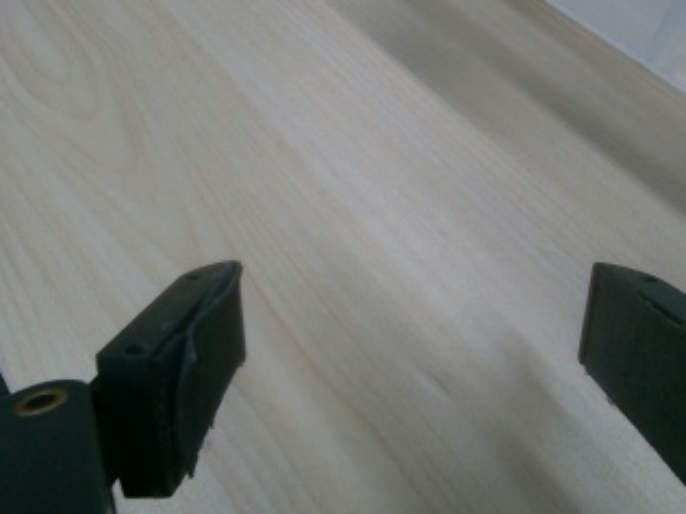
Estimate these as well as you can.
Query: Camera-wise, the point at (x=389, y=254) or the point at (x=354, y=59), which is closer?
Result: the point at (x=389, y=254)
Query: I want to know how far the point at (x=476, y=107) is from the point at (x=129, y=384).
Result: 13.1 cm
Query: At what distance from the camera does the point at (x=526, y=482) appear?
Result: 11.2 cm
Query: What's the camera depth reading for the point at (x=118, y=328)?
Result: 13.8 cm
